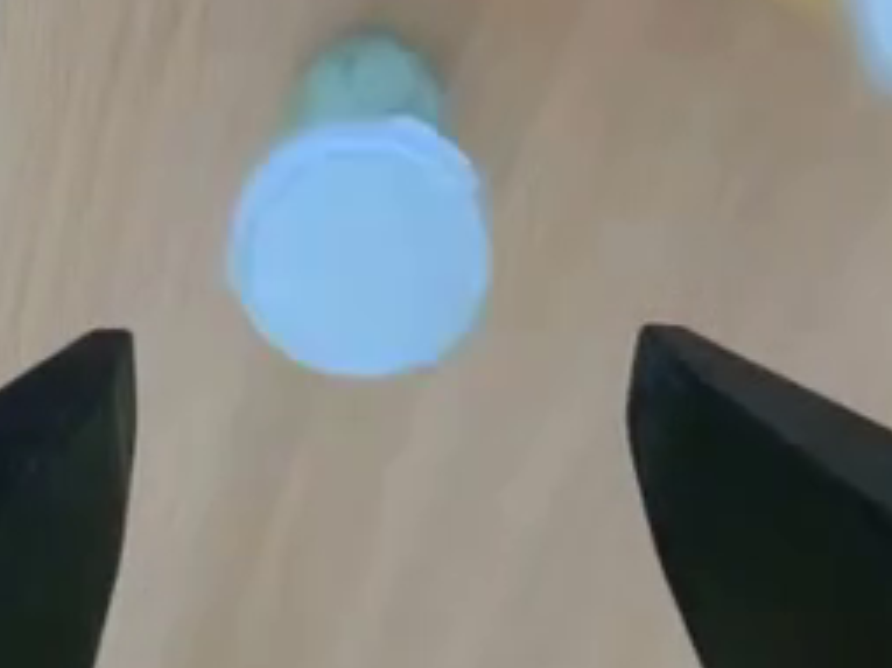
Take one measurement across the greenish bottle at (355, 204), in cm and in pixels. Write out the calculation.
Real size ≈ 2.4 cm
Opposite edges: (239, 204), (484, 204)
Apparent size = 484 − 239 = 245 px
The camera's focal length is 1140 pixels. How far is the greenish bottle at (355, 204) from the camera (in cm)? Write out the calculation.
Distance = focal length × real size ÷ apparent size = 1140 × 2.4 ÷ 245 = 11.2 cm
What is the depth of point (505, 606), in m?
0.19
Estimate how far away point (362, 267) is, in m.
0.11
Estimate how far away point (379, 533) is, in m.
0.19
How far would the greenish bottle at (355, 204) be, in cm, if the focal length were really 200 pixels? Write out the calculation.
Distance = focal length × real size ÷ apparent size = 200 × 2.4 ÷ 245 = 2.0 cm
